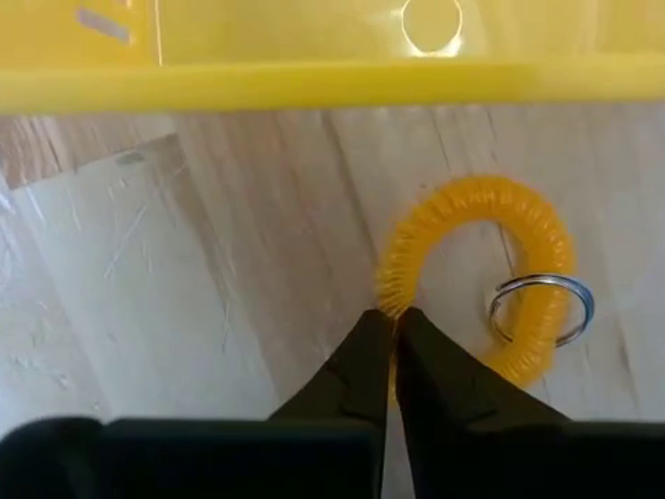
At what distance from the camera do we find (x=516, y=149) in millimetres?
101

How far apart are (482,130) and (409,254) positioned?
3.3cm

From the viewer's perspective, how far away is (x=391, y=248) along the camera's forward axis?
0.11 m

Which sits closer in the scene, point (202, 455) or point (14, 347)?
point (202, 455)

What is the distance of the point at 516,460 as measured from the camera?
0.145 feet

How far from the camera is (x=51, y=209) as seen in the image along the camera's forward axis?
0.362ft

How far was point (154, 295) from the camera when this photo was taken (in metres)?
0.11

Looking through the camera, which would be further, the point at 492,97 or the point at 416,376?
the point at 416,376

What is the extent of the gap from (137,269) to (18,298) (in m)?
0.03

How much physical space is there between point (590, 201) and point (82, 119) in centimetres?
12.0

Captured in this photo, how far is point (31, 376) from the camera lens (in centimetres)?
11.9

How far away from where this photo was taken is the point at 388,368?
0.243ft

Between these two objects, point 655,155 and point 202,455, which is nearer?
point 202,455

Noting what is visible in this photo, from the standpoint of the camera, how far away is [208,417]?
0.12 meters

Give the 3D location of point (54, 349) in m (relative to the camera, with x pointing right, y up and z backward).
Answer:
(-0.071, -0.026, -0.117)

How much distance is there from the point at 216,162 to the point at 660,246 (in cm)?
10.7

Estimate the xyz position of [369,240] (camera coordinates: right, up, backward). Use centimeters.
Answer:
(0.9, 0.2, -10.7)
